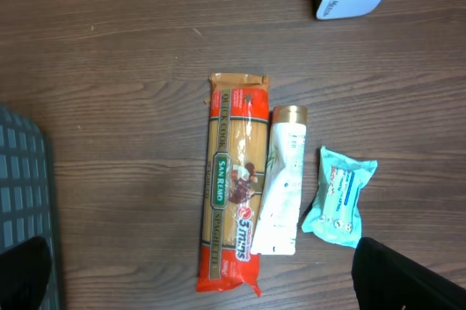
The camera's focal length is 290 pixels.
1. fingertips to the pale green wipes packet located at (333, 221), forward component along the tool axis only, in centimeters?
24.3 cm forward.
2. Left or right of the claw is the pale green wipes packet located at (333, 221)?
I'm going with right.
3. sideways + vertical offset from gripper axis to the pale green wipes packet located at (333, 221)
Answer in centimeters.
Shift 19.0 cm right and 18.8 cm down.
